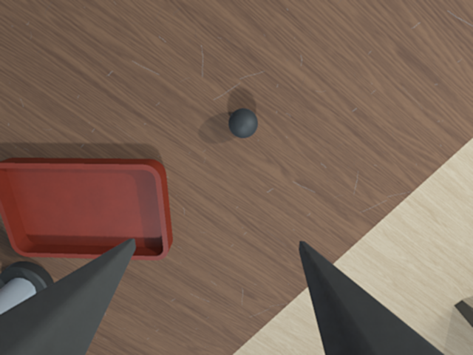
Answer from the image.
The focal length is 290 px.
the ball at (243, 123) sideways distance from gripper (centimeters; count right as positive) = +1.4
Vertical fingertip aim correction toward the ball at (243, 123) (wrist cam) = up
Wrist camera up/down from the tool axis toward the spot at (221, 275) = down
fingertip offset to the spot at (112, 29) (centimeters; count right and up and forward as positive) = -15.6, +12.3, +30.2
the tray at (85, 206) distance from fingertips (centimeters) = 41.1
the ball at (243, 123) ahead of fingertips along the gripper's pointing direction (centimeters) = 25.8
TCP lateral offset to the spot at (271, 189) (centimeters; use signs: + is right) = +5.8
